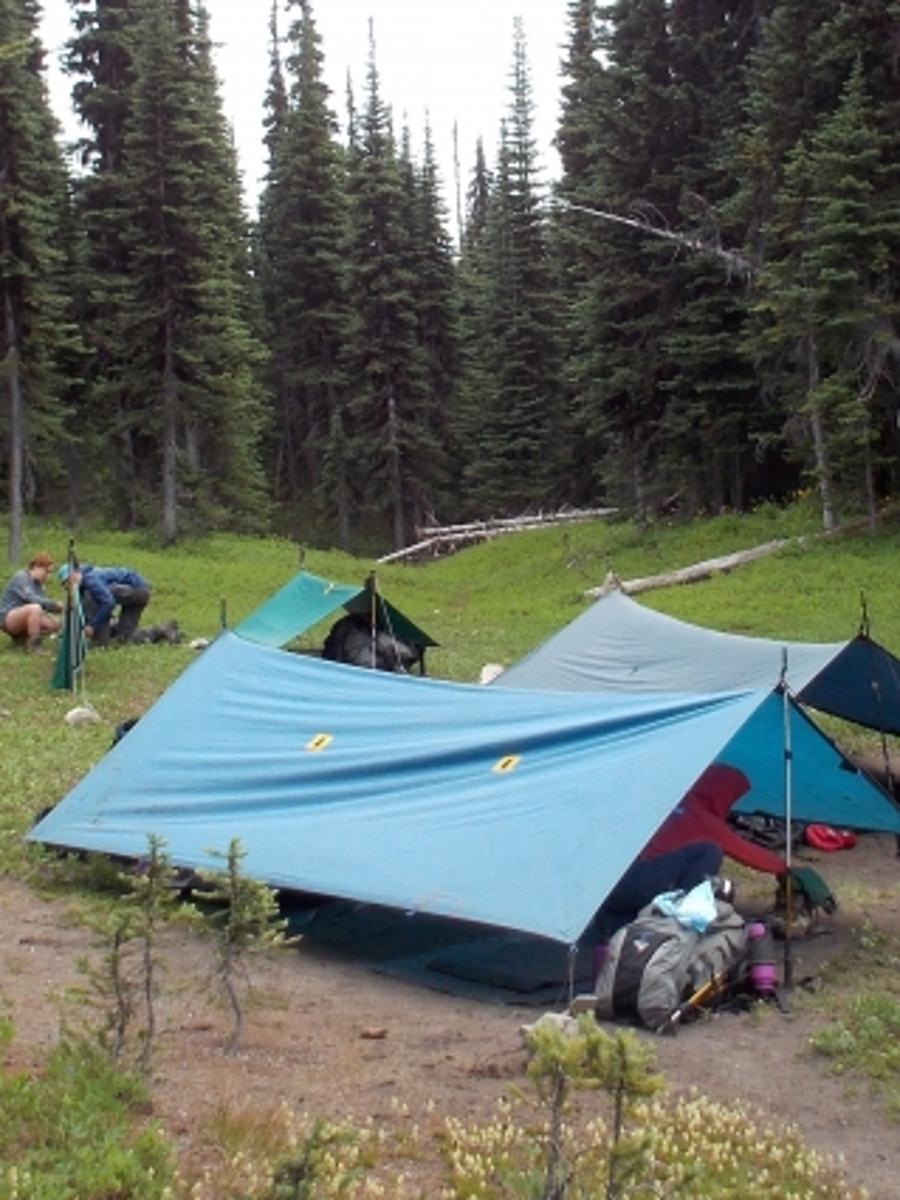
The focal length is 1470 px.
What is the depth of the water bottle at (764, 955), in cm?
704.7
